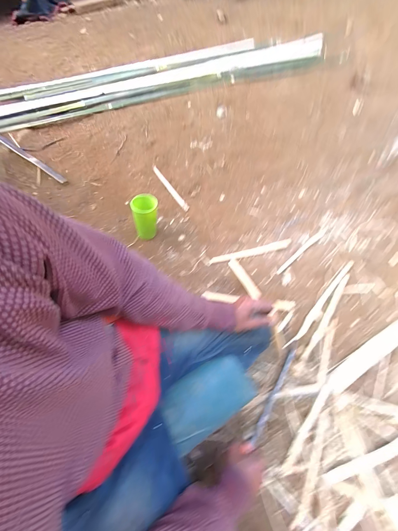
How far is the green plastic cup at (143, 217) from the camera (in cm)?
74.4
